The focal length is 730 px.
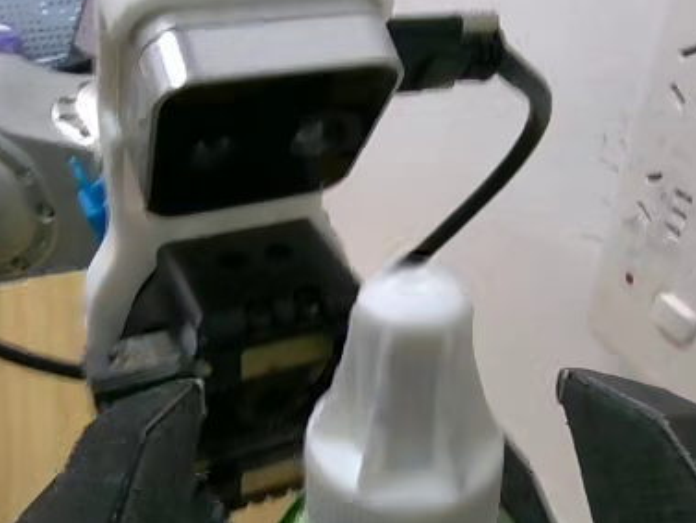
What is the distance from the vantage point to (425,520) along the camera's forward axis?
0.083 meters

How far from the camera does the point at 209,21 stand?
0.359ft

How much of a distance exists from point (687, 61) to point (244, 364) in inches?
6.25

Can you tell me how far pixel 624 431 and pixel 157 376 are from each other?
8.7 centimetres

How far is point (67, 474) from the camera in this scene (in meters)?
0.073

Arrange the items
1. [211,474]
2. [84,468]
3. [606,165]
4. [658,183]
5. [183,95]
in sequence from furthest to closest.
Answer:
1. [606,165]
2. [658,183]
3. [211,474]
4. [183,95]
5. [84,468]

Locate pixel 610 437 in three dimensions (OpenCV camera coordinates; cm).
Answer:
(3.5, 2.3, 9.4)

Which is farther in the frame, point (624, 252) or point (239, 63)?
point (624, 252)

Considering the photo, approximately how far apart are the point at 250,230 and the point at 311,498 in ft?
0.242

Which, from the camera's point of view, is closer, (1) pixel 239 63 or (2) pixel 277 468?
(1) pixel 239 63

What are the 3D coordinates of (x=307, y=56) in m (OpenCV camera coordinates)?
(-0.006, -0.031, 0.112)

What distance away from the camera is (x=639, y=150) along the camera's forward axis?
0.240m

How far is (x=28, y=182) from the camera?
20.3 centimetres

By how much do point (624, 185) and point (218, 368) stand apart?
0.551ft

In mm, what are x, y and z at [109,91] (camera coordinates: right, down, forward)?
(-41, -29, 127)

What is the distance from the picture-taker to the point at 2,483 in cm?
43.4

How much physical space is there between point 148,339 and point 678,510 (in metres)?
0.105

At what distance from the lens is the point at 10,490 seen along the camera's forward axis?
0.429 m

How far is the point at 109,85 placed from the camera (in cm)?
12.5

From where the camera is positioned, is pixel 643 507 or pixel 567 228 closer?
pixel 643 507

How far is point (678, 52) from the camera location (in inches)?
8.55

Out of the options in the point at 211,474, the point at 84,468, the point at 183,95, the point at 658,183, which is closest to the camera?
the point at 84,468

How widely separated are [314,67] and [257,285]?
0.049m
